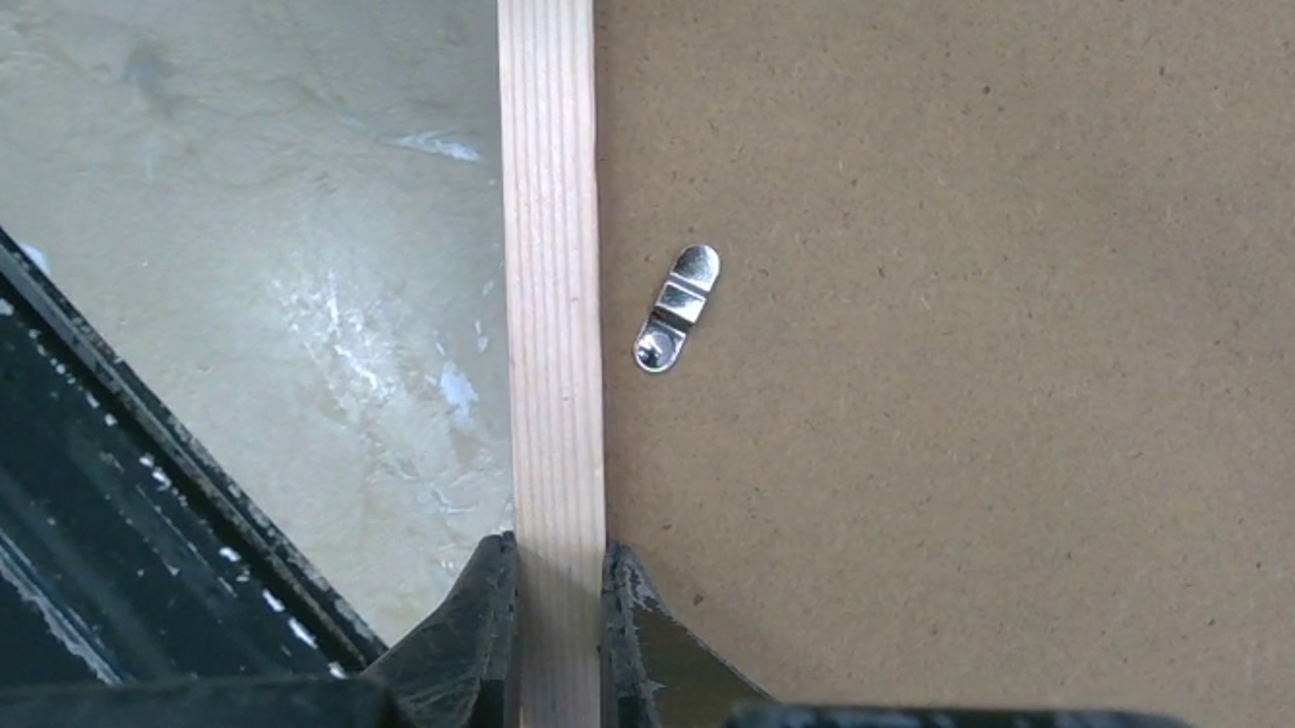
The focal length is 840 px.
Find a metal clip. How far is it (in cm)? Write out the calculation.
Pixel: (695, 270)
Edge pixels: (645, 370), (708, 246)
Size in pixels = √((708 − 645)² + (370 − 246)²) = 139 px
Real size ≈ 3.3 cm
Depth = focal length × real size ÷ size in pixels = 840 × 3.3 ÷ 139 = 19.9 cm
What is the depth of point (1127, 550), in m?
0.205
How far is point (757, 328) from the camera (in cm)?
20.0
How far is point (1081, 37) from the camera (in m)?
0.192
